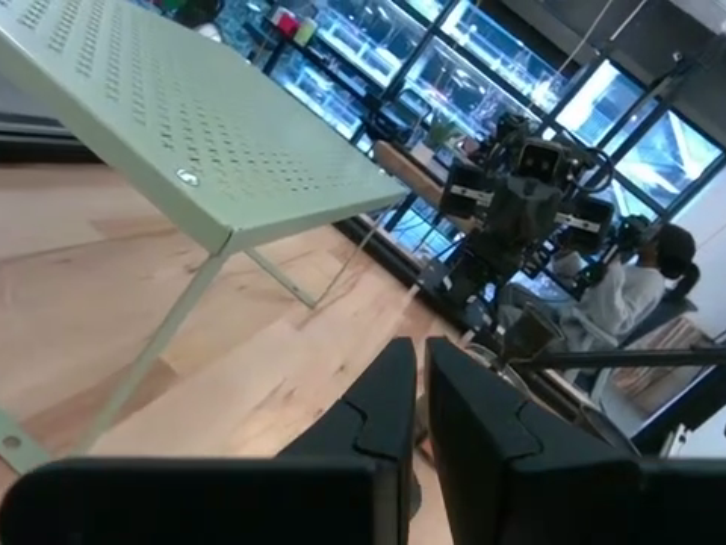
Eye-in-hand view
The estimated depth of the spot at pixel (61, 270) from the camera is 0.339 meters.
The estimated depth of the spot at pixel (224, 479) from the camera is 0.035 meters.
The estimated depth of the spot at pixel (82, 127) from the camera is 0.180 meters.
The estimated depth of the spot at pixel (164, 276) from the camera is 0.402 meters.
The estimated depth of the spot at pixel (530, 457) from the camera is 0.056 meters.
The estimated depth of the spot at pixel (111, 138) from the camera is 0.177 meters.
